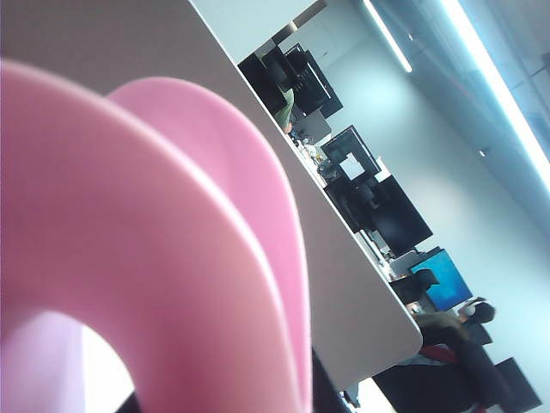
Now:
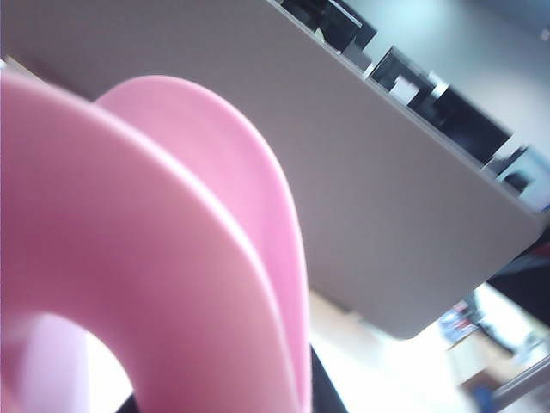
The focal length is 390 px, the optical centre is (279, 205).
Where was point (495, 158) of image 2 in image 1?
[415, 249]
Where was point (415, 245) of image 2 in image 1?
[313, 328]
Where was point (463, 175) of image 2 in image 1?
[369, 278]
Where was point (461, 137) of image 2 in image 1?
[389, 223]
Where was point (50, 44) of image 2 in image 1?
[18, 38]
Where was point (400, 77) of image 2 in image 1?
[350, 155]
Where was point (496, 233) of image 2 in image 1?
[384, 336]
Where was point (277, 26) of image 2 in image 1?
[243, 100]
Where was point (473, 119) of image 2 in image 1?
[403, 210]
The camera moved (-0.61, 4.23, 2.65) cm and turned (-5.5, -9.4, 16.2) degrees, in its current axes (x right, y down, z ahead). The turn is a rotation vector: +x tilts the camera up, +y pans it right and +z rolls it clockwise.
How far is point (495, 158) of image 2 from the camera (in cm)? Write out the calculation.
Same point in image 1: (415, 249)
Lens distortion: small
With the camera's turn undone = (415, 249) rotated by (5.5, 9.4, -16.2) degrees = (493, 162)
Disparity in y = 162 - 158 = 4 px, too small to triangulate
Depth by eye ≈ 329.2 cm
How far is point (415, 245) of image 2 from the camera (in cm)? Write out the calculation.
Same point in image 1: (313, 328)
Lens distortion: small
With the camera's turn undone = (313, 328) rotated by (5.5, 9.4, -16.2) degrees = (405, 268)
Disparity in y = 268 - 245 = 23 px
Pixels from centre = 268 - 205 = 63 px
Depth = (focal length * move down - pixels from centre * move ahead) / disparity = (390 * 4.23 - 63 * 2.65) / 23 = (1649.7 - 166.95) / 23 = 1482.75 / 23 = 64.5 cm
